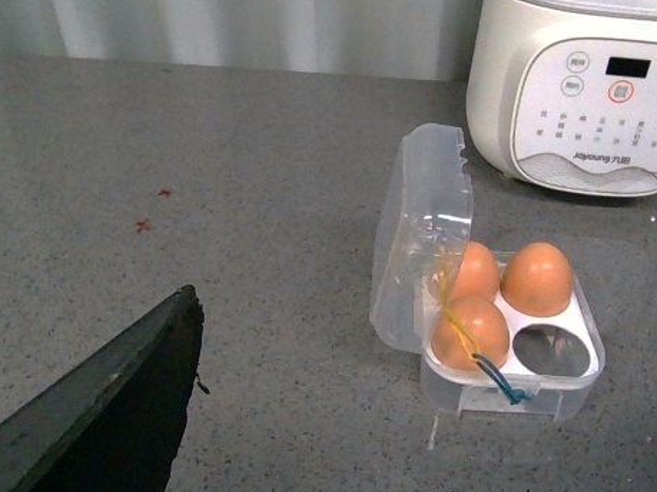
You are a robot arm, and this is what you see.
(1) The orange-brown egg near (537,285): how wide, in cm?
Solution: It measures about 4.0 cm.
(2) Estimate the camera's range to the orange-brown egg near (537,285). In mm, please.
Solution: 326 mm from the camera.
